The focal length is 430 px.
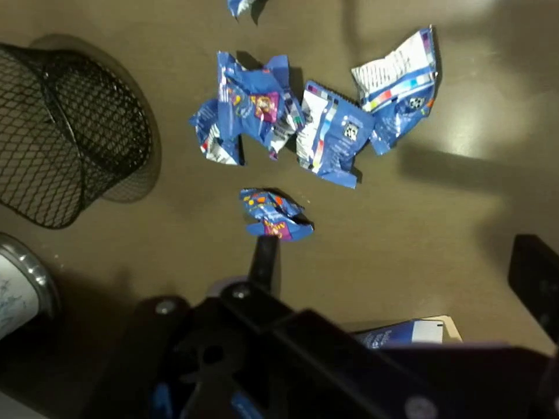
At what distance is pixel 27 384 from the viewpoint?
28.68 inches

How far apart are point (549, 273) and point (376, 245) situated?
10.51 inches

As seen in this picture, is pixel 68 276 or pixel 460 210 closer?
pixel 460 210

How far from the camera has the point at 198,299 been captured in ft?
1.81

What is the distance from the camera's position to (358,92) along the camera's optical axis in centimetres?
34.1

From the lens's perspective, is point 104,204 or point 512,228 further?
point 104,204

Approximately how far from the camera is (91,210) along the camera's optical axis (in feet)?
1.91

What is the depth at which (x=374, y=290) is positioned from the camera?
16.41 inches

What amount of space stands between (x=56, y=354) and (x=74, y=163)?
398mm

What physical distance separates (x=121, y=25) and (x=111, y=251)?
29.8 cm

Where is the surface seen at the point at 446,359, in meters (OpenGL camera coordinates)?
(0.036, -0.033, -0.089)

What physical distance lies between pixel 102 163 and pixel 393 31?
1.209ft

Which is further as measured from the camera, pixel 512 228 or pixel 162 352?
pixel 512 228

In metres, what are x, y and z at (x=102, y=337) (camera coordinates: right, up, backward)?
(-0.279, -0.205, -0.709)

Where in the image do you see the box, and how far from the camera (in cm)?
[397, 334], 39.7 cm

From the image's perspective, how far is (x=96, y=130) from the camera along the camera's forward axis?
508mm

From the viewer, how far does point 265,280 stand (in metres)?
0.13

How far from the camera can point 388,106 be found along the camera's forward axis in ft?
1.01
